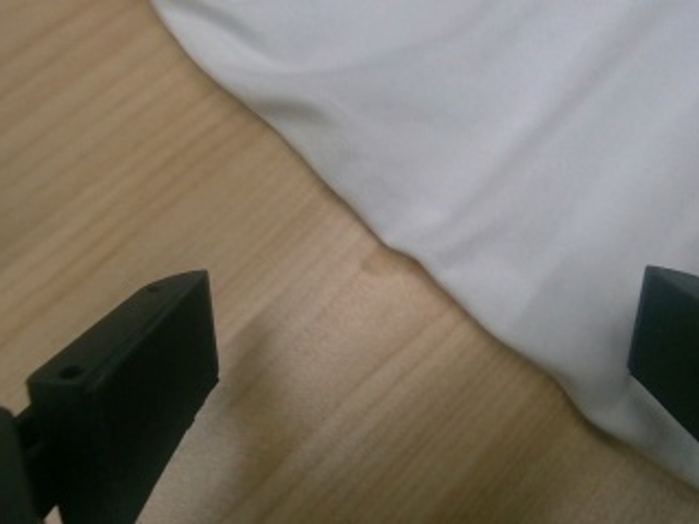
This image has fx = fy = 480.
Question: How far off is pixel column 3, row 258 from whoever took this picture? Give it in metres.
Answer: 0.126 metres

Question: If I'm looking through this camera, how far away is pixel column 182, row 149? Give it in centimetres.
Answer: 13.3 centimetres

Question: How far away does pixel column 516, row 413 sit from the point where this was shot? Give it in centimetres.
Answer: 10.6 centimetres

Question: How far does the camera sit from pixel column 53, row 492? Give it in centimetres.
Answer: 6.1 centimetres

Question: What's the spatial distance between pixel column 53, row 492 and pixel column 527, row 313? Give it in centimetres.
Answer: 9.5 centimetres

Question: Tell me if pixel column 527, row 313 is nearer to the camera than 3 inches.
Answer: nope

